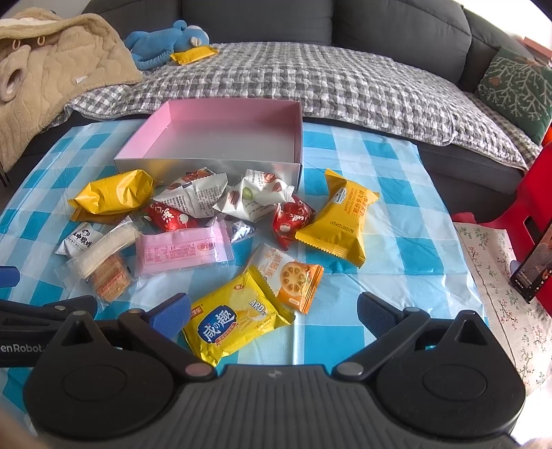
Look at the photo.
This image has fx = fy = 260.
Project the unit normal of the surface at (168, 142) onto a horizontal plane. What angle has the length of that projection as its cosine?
Approx. 89°.

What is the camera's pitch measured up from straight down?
Approx. 41°.

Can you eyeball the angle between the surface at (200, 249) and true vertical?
Approx. 53°.

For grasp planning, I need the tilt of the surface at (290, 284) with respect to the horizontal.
Approx. 10°.

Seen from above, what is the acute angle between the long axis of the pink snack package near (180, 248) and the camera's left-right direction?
Approx. 18°.

